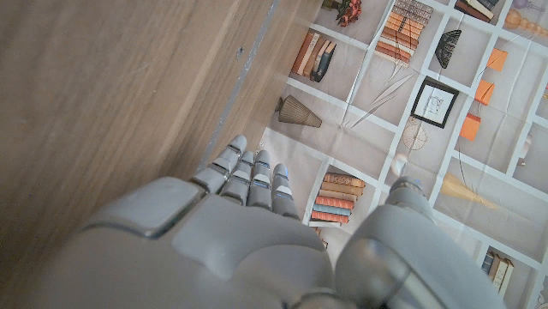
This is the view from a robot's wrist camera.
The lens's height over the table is 11 cm.
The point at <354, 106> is 20 cm above the table.
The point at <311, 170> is 15 cm above the table.
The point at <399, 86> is 29 cm above the table.
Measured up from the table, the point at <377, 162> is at 31 cm.
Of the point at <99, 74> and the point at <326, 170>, the point at <99, 74> is lower.
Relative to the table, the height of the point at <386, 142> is 31 cm.
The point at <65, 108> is 0 cm above the table.
